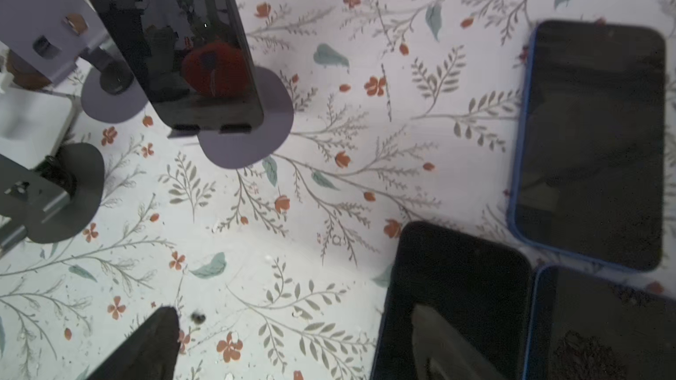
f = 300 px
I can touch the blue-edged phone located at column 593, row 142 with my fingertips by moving eighteen centimetres right, one centimetre up and ten centimetres forward.
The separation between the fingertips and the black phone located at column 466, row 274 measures thirteen centimetres.
